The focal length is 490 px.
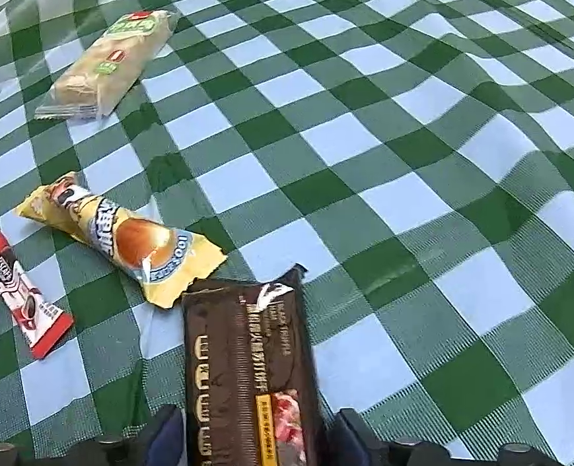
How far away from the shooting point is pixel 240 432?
0.400 feet

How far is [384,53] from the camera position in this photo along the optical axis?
0.302 m

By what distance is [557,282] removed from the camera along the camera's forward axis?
175 mm

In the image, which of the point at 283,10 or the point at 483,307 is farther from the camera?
the point at 283,10

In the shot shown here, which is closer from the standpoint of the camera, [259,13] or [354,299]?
[354,299]

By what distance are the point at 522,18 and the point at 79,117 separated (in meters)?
0.332

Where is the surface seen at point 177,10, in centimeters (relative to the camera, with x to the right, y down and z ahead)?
(-9.2, -19.6, 39.4)

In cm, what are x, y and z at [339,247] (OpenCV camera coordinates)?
(2.2, 0.6, 20.5)

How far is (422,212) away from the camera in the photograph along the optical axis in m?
0.211

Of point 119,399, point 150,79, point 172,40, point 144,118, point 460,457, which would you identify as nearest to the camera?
point 460,457

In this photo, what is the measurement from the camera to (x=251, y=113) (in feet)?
0.912

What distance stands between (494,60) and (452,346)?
20.7 centimetres

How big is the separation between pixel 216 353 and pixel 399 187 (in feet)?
0.407

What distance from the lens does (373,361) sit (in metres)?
0.168

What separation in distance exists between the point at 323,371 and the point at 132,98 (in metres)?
0.230

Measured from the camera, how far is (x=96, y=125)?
11.77 inches

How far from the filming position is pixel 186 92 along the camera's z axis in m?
0.305

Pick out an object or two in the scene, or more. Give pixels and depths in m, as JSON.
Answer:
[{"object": "green checked cloth", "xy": [430, 177], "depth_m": 0.224}, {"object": "dark chocolate-coloured packet", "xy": [251, 408], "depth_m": 0.126}]
